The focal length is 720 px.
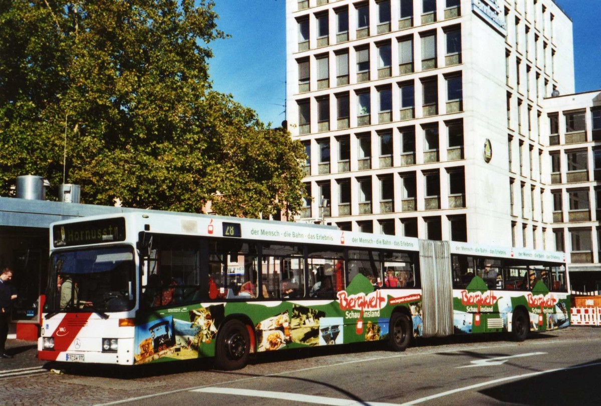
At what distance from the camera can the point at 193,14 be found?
3369 centimetres

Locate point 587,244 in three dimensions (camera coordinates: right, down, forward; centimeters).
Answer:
(2175, 315, 5475)

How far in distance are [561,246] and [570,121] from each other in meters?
9.85

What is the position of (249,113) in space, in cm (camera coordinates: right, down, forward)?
(-241, -426, 3428)

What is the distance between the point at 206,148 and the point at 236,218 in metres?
17.5

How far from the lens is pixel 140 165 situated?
92.6 feet

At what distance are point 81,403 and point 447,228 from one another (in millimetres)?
38970

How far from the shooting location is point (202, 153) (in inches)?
1250

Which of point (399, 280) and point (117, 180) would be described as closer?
point (399, 280)

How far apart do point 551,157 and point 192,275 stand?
5033 centimetres

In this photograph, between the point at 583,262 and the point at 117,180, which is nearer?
the point at 117,180

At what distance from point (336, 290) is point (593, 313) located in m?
20.8

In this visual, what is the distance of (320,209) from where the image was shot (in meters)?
50.9

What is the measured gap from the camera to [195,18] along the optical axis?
33469 millimetres

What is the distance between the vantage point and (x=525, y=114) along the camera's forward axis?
54.5 meters

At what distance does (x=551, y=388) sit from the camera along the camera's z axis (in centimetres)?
1068

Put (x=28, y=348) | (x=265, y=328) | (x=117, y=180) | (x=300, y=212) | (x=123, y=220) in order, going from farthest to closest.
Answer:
(x=300, y=212)
(x=117, y=180)
(x=28, y=348)
(x=265, y=328)
(x=123, y=220)

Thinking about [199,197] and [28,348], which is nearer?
[28,348]

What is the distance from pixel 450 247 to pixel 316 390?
34.6ft

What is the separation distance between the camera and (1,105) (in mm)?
28766

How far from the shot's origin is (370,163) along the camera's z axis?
50062 mm

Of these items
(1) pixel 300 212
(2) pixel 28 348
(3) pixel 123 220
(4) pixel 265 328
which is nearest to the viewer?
(3) pixel 123 220

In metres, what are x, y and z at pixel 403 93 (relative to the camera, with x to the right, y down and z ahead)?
(7.06, -7.48, 49.25)
